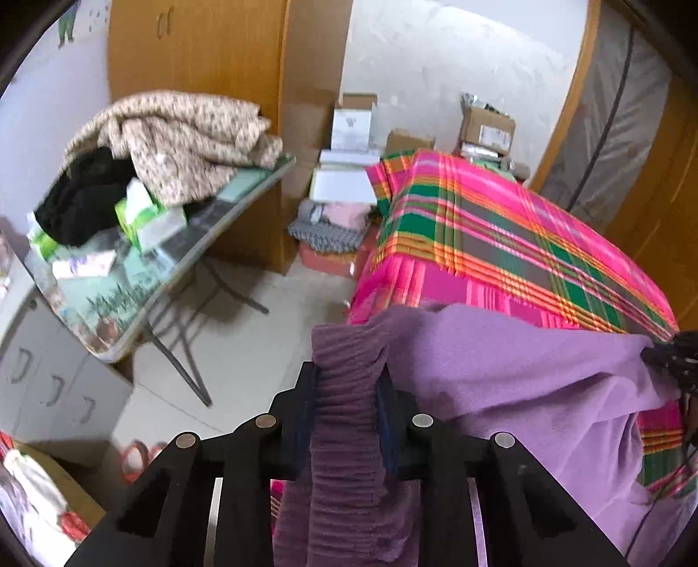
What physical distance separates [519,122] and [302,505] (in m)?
1.324

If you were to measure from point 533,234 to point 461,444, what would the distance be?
0.313m

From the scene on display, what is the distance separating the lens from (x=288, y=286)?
1.067 meters

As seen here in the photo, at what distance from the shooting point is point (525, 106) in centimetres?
71.3

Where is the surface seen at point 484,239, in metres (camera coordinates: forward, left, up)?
(0.237, -0.136, 0.059)

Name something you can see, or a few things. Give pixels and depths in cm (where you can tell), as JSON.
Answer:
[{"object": "folding table", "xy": [144, 279], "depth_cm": 31.1}, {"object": "wooden wardrobe", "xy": [218, 66]}, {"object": "purple knit sweater", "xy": [523, 380]}, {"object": "floral quilt", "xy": [174, 140], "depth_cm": 37.5}]

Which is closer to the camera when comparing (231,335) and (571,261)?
(571,261)

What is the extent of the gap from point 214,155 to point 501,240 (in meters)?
0.519

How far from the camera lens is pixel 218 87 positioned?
50.2cm

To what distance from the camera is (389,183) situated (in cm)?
42.2

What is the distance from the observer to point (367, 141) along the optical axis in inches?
37.26

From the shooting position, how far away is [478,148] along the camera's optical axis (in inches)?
32.55

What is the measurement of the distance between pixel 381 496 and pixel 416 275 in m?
0.148

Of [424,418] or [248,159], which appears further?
[248,159]

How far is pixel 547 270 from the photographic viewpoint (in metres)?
0.230

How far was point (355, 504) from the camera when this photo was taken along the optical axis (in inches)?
3.39

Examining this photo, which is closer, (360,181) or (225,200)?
(225,200)

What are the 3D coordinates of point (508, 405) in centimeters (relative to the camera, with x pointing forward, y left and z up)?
(11.4, -8.4, -5.5)
